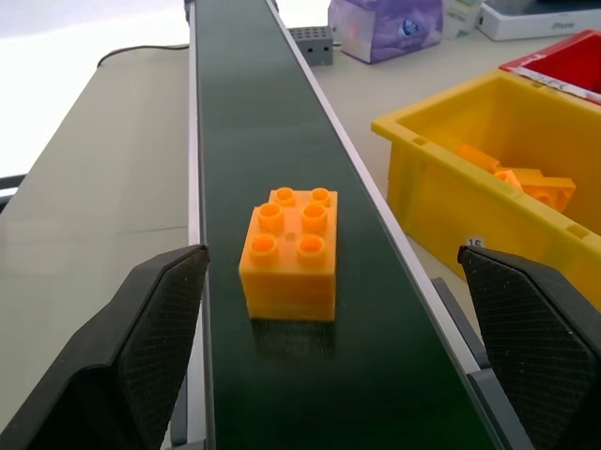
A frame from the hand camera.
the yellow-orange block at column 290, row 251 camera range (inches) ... 4.8
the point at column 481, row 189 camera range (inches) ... 6.9
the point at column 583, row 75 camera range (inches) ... 11.9
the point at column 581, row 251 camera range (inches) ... 5.8
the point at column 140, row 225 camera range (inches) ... 10.9
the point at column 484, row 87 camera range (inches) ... 9.8
